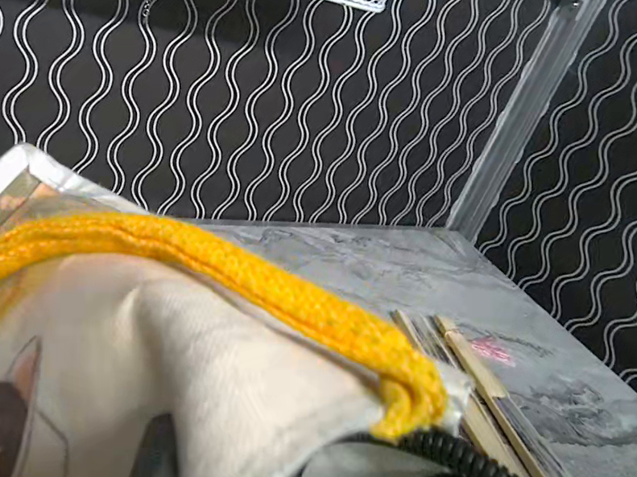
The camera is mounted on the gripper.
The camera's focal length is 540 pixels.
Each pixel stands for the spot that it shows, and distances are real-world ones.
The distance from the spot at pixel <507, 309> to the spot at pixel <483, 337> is 3.5 inches.
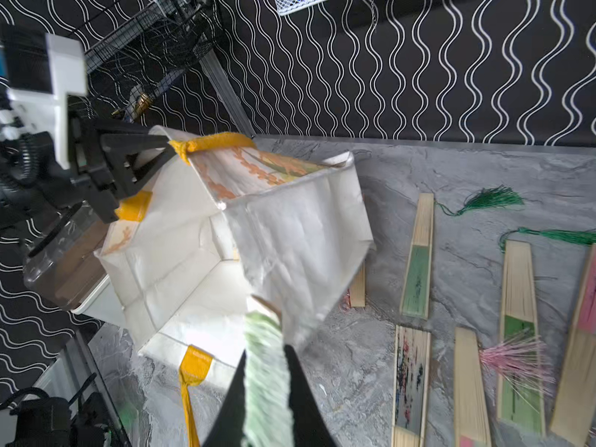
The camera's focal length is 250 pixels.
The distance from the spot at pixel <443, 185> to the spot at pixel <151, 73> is 28.0 inches.
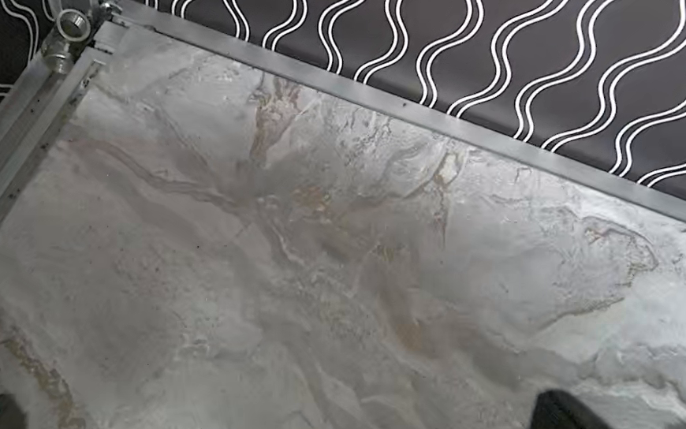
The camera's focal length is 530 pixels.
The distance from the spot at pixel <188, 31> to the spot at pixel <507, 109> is 9.9 inches.
